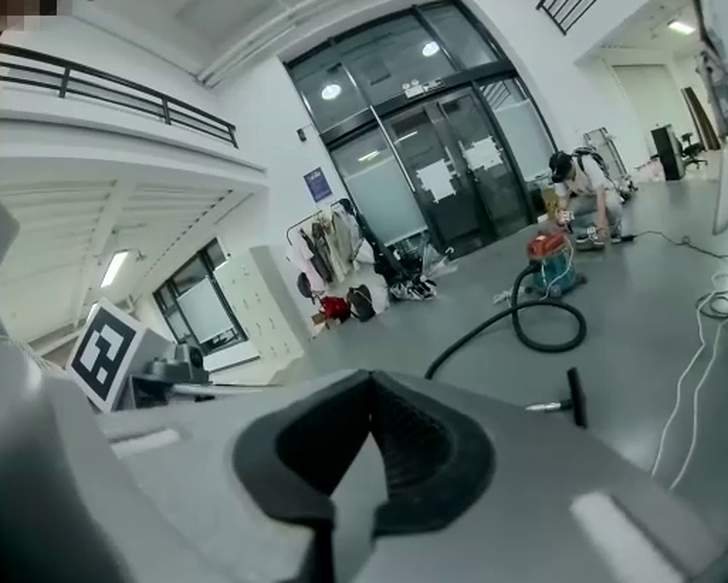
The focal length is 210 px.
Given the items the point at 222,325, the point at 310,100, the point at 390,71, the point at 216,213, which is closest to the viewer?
the point at 390,71

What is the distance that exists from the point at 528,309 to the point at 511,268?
0.854 m

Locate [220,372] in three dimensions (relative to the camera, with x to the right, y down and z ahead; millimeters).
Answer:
(-3196, 1871, 4248)

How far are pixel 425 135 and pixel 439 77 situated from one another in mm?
1142

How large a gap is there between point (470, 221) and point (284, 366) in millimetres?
3540

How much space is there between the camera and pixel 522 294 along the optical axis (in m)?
1.471

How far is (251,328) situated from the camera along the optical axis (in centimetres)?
326.2

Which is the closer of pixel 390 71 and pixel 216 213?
pixel 390 71

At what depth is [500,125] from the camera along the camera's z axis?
236.3 cm

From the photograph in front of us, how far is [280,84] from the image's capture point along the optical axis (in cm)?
238.1

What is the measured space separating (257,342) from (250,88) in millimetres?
4287

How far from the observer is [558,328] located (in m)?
0.994

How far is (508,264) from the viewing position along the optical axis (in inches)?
81.70

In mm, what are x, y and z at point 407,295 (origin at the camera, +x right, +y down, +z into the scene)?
(523, 55, 2523)

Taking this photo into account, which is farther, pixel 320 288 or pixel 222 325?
pixel 222 325

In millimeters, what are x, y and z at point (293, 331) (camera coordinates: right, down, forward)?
(-1068, 610, 3167)

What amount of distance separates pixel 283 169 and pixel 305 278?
5.622ft

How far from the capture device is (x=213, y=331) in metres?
4.596

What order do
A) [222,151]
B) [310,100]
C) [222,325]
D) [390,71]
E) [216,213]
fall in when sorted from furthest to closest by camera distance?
[222,325]
[216,213]
[310,100]
[390,71]
[222,151]

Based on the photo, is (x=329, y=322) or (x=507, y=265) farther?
(x=329, y=322)

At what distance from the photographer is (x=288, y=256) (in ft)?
9.641

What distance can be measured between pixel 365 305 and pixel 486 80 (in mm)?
4056

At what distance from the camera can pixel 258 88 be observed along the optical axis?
7.926ft
